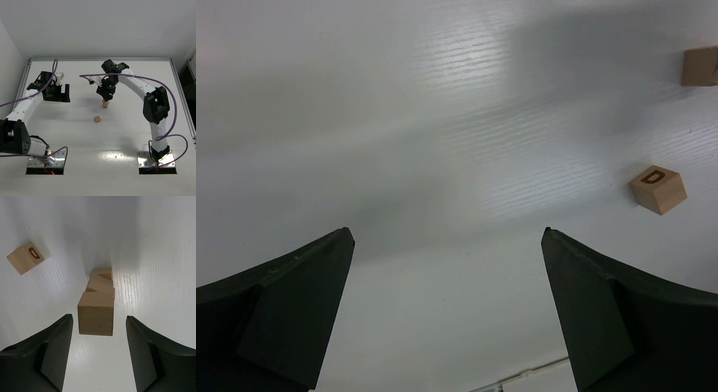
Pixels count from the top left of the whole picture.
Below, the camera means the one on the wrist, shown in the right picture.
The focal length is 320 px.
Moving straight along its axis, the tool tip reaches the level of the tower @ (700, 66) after 17 cm.
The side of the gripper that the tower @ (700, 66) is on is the right.
